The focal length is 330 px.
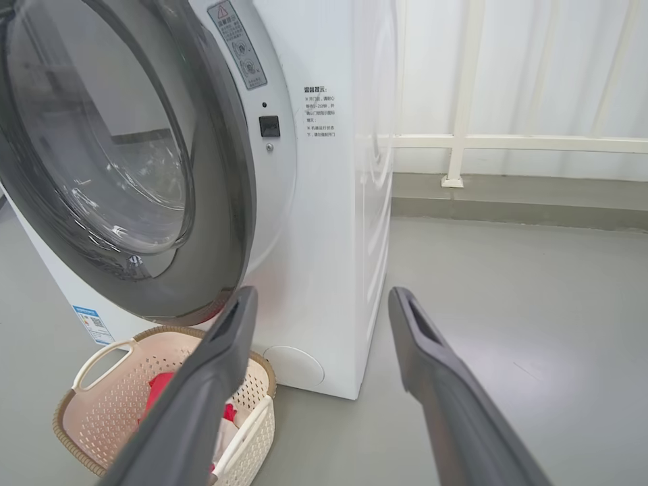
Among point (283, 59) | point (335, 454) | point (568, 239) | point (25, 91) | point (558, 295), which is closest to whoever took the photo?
point (283, 59)

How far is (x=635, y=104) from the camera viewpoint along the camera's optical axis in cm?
98.0

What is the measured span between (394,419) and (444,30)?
1.032 metres

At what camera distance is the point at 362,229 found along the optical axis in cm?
41.3

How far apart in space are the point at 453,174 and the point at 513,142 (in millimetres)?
194

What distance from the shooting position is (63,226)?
46.0 cm

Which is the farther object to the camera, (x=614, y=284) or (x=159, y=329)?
(x=614, y=284)

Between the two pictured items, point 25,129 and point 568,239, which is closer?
point 25,129

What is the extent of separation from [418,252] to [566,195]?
551 millimetres

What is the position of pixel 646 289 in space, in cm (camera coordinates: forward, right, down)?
(76.9, 74.6, 10.7)

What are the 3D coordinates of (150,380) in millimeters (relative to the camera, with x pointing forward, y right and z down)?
(565, -304, 241)

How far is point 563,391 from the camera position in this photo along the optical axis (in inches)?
22.11

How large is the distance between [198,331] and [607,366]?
723mm

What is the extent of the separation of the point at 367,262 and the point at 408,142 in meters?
0.733

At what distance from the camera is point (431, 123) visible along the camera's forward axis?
43.53 inches

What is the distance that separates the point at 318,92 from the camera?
12.09 inches

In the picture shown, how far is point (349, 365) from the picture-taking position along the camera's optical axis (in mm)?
490

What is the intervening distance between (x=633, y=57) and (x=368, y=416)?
120.6 cm

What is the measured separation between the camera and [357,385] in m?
0.520

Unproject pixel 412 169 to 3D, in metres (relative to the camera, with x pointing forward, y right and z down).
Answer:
(1.213, 0.317, -0.267)

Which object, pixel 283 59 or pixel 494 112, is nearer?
pixel 283 59

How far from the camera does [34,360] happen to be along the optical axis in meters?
0.685

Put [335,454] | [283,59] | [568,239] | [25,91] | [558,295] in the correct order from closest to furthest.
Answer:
[283,59] < [25,91] < [335,454] < [558,295] < [568,239]
